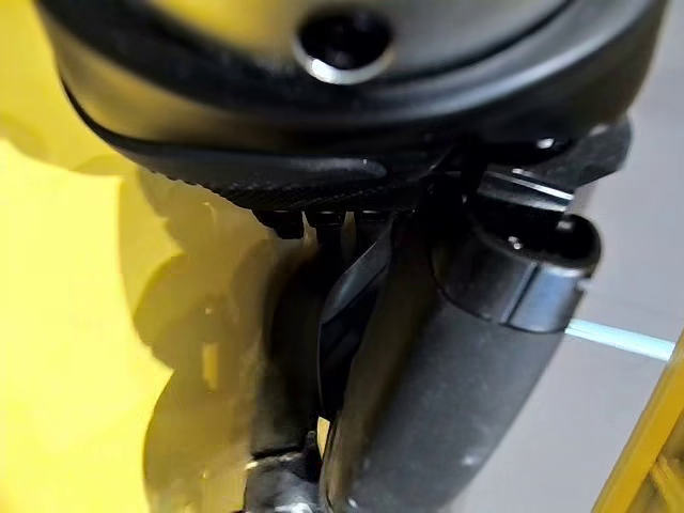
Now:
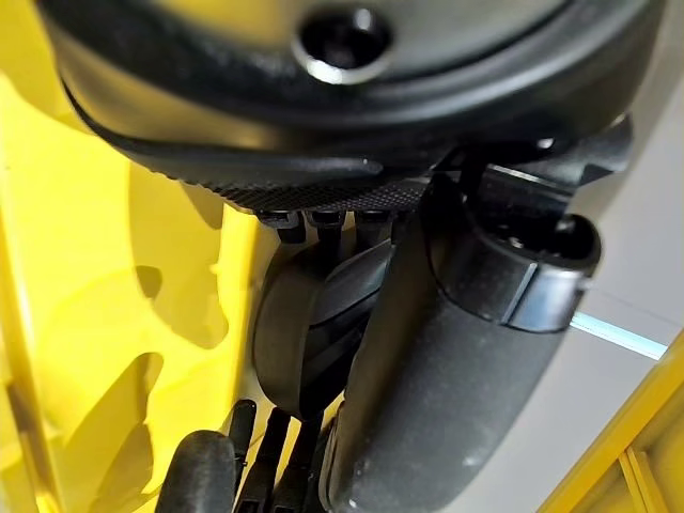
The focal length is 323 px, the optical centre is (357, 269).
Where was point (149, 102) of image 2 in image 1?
on the gripper
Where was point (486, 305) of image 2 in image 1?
on the gripper
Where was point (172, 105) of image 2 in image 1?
on the gripper
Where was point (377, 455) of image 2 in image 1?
on the gripper
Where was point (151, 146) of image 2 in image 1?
on the gripper
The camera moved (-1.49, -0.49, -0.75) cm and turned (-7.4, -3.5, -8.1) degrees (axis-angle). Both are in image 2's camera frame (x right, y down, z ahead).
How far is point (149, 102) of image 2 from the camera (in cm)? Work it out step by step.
In image 1: it moves with the camera, so can't triangulate
Depth by eye ≈ 5.2 cm
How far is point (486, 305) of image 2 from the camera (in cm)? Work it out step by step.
In image 1: it moves with the camera, so can't triangulate
Depth by eye ≈ 5.4 cm
